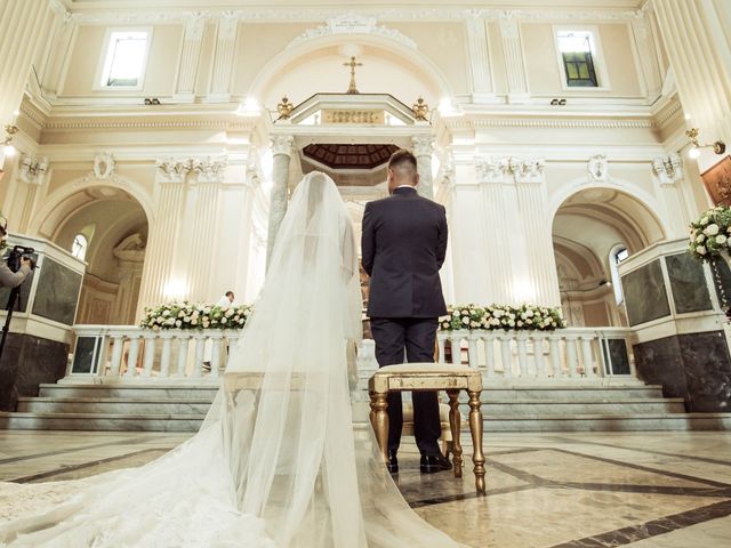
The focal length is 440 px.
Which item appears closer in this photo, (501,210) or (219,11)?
(501,210)

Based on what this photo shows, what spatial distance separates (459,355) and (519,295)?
13.3 feet

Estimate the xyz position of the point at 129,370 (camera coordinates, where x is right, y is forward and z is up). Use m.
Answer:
(-3.74, 6.93, -1.53)

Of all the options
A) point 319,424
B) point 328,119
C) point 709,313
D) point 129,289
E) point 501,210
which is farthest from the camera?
point 129,289

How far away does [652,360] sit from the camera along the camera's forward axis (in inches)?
267

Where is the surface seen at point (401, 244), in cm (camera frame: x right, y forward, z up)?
(23, 283, 19)

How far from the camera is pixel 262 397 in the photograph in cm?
188

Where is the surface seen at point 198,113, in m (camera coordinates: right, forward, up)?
(-4.69, 12.25, 4.50)

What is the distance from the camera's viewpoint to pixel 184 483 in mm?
1784

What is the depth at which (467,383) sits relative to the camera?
239 cm

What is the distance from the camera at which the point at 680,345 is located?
6164 millimetres

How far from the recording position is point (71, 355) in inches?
279

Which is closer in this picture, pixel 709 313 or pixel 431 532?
pixel 431 532

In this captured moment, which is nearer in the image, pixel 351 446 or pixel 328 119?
pixel 351 446

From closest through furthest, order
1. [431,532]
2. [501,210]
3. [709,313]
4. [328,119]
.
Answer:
[431,532] → [709,313] → [328,119] → [501,210]

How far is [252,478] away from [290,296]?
2.64ft

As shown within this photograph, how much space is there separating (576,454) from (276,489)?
2.68 meters

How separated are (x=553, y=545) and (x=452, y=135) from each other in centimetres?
1214

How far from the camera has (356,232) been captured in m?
14.8

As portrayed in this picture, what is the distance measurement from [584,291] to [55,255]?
61.1 feet

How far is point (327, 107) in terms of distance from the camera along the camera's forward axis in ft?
29.8

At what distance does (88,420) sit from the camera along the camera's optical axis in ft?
17.6

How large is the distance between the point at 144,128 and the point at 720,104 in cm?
1325
